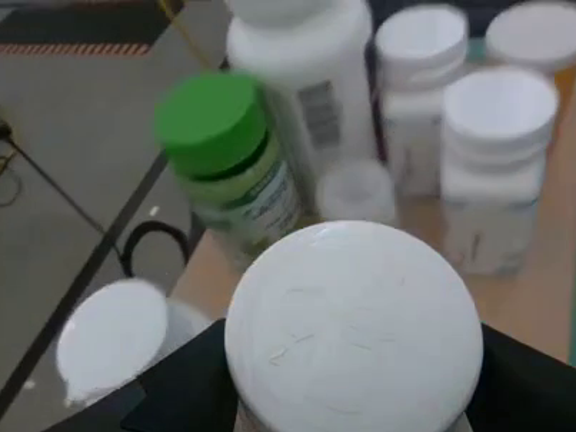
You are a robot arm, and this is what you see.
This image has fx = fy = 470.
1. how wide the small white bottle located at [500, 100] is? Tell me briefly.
Width-wise, the small white bottle located at [500, 100] comes in at 36 millimetres.
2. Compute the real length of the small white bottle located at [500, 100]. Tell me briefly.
In real life, the small white bottle located at [500, 100] is about 89 millimetres long.
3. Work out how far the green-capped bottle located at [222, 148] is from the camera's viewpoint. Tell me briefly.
The green-capped bottle located at [222, 148] has a depth from the camera of 174 millimetres.
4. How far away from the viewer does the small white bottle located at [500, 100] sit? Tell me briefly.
Along the camera's viewing axis, the small white bottle located at [500, 100] is 164 millimetres out.
